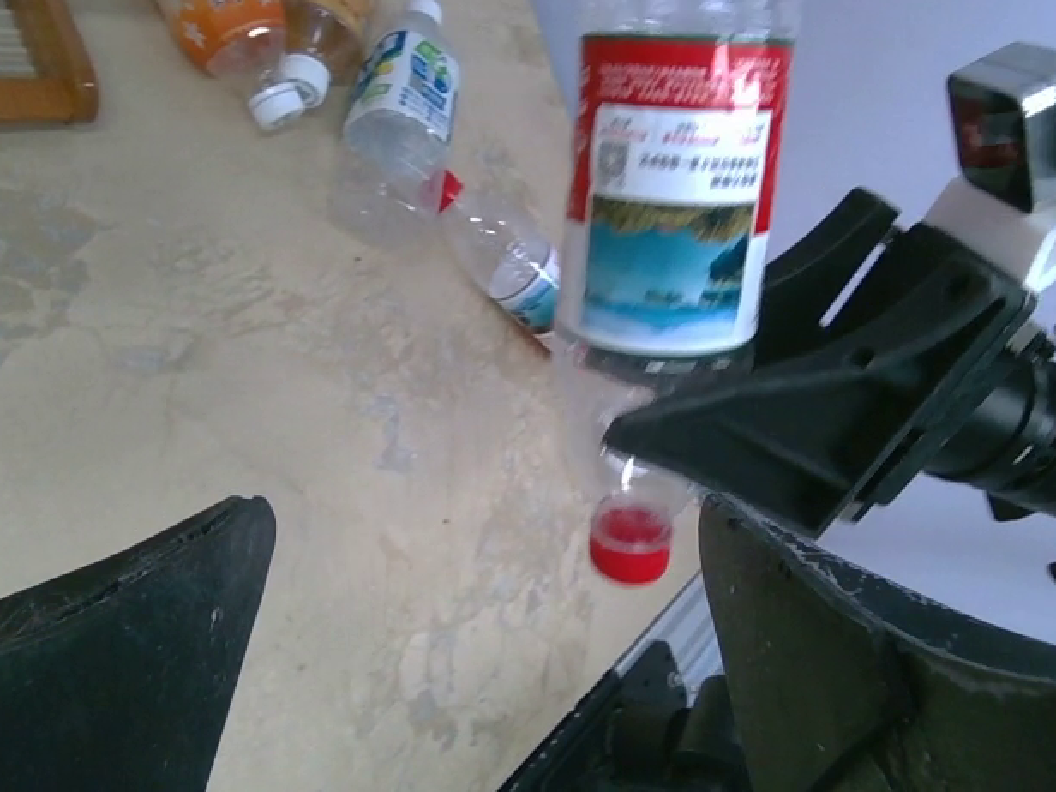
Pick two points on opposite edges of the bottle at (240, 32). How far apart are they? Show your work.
True span ~ 6.2 cm
Endpoints: (191, 59), (283, 10)
Apparent span = sqrt((283 - 191)**2 + (59 - 10)**2) = 104 px
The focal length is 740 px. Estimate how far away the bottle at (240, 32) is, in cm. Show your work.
Distance from the camera = focal length * true span / apparent span = 740 * 6.2 / 104 = 44.1 cm
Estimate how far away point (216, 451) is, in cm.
42.1
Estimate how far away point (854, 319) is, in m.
0.265
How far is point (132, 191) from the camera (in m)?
0.413
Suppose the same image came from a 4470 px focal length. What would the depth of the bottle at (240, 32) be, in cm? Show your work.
Distance from the camera = focal length * true span / apparent span = 4470 * 6.2 / 104 = 266.5 cm
